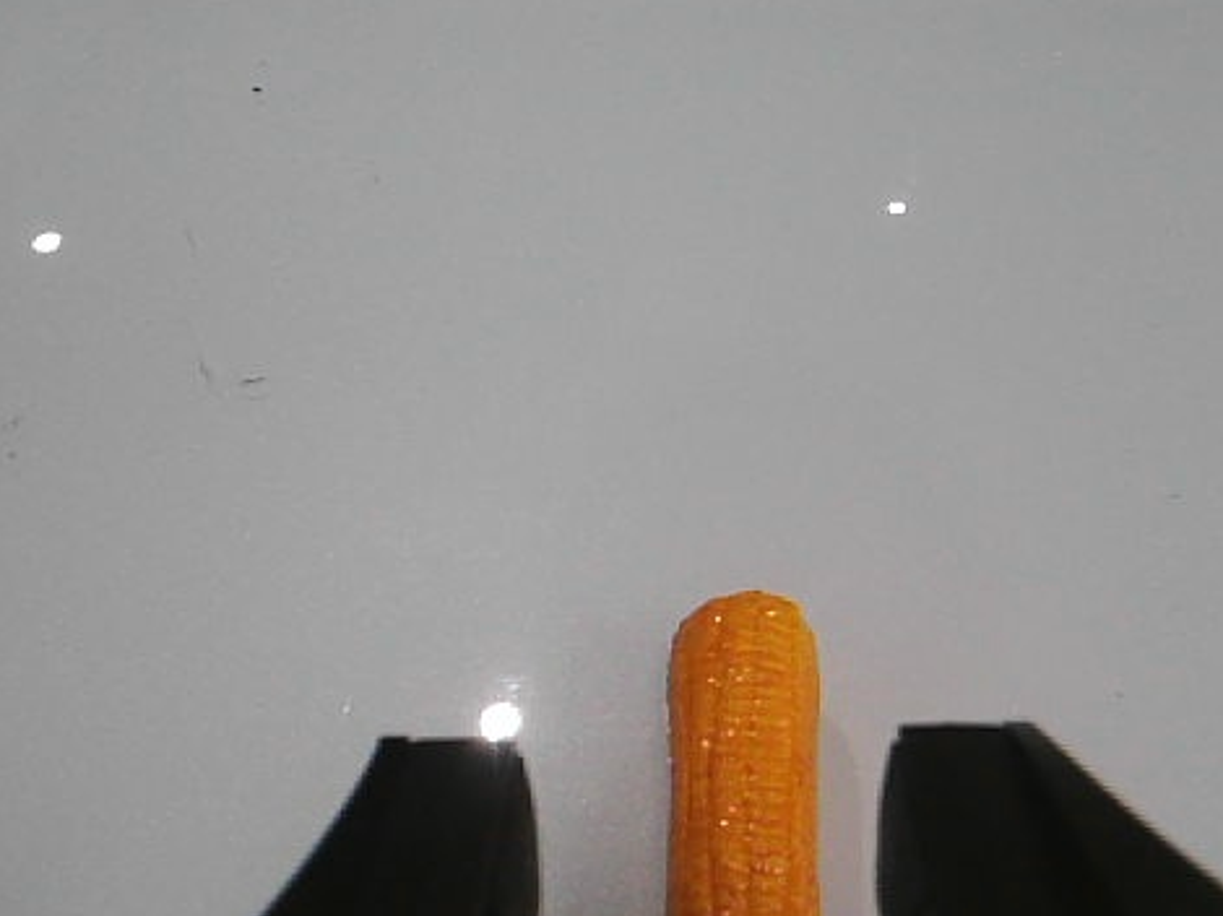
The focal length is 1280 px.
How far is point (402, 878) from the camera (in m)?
0.092
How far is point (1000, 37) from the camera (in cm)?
64.2
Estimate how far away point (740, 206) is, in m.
0.565
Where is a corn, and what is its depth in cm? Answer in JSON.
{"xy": [742, 662], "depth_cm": 35.4}
